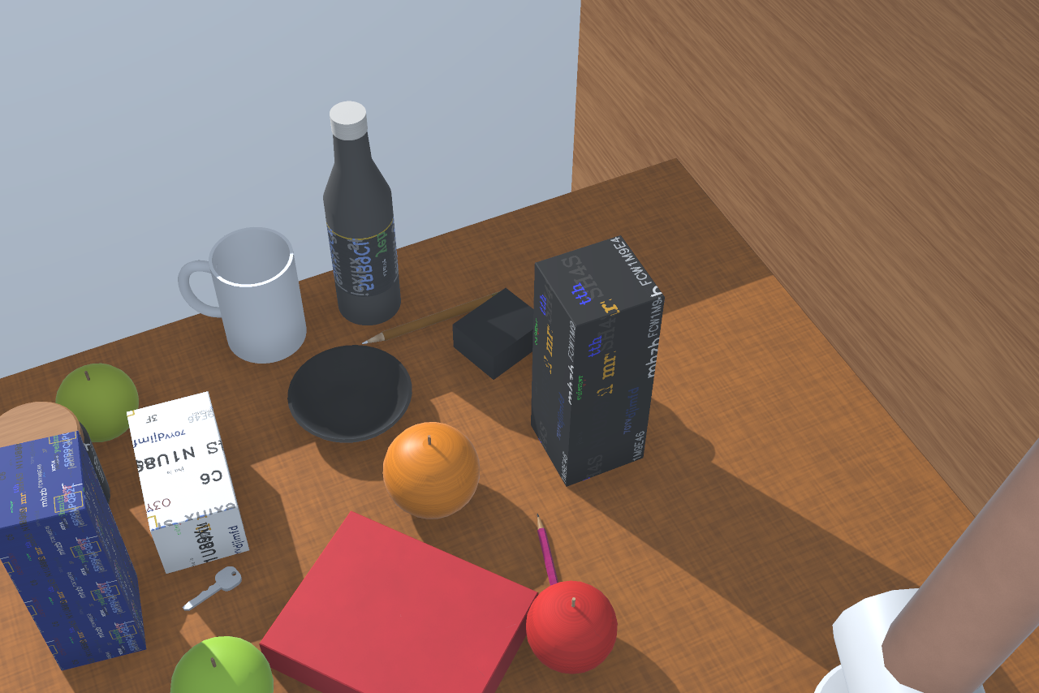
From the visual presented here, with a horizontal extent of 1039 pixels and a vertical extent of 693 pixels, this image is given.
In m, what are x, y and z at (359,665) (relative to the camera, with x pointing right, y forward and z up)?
(-0.119, 0.984, -0.236)

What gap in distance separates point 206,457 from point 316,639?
180mm

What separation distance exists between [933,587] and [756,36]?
2.381m

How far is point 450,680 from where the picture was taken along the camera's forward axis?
3.204 feet

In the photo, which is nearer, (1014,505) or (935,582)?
(1014,505)

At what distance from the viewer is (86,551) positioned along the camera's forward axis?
0.915 m

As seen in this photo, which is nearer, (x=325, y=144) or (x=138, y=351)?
(x=138, y=351)

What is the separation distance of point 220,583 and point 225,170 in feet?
1.857

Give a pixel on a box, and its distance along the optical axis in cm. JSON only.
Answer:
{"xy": [593, 358], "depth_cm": 101.3}

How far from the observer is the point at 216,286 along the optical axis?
1.161 m

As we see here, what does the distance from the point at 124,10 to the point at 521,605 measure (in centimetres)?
69.8

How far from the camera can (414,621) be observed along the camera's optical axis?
1008 mm

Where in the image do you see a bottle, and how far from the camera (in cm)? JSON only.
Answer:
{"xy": [360, 223], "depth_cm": 114.9}

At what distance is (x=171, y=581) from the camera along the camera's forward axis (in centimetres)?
106.9

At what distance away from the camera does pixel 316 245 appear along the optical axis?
1613 mm

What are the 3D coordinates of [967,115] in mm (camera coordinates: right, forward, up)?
(961, 2849, 496)

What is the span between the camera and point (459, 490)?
1.068 meters

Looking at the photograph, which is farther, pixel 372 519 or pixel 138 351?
pixel 138 351

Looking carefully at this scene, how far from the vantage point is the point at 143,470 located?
1.061 meters
